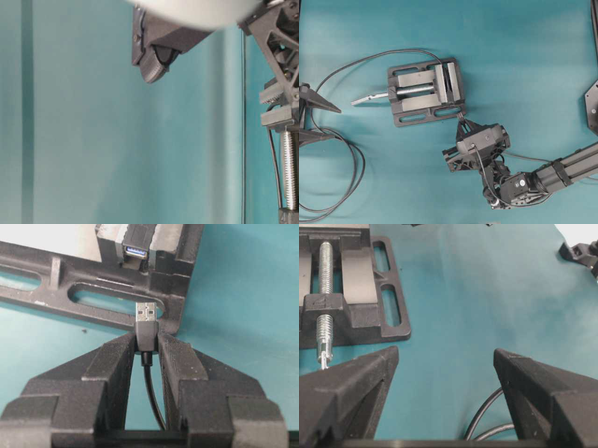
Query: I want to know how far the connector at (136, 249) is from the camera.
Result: 20.7 cm or so.
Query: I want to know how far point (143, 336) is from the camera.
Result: 16.6 cm or so.
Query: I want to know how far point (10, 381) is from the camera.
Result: 22.0 cm or so.
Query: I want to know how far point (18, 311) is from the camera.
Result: 25.1 cm or so.
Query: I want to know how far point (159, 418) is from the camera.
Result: 17.6 cm or so.
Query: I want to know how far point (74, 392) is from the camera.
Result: 8.2 cm or so.
